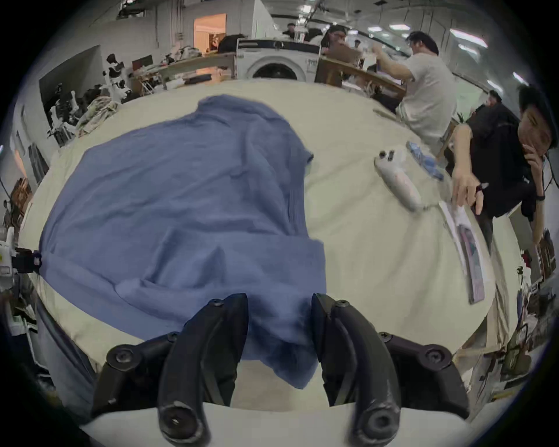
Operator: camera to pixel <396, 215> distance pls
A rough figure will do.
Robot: 205 millimetres
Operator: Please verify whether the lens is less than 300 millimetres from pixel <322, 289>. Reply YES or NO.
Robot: YES
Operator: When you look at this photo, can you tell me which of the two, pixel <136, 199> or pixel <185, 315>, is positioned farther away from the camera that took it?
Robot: pixel <136, 199>
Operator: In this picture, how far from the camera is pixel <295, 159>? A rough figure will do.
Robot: 229 millimetres
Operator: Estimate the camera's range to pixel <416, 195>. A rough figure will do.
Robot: 206 millimetres
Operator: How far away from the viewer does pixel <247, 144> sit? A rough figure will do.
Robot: 249 millimetres
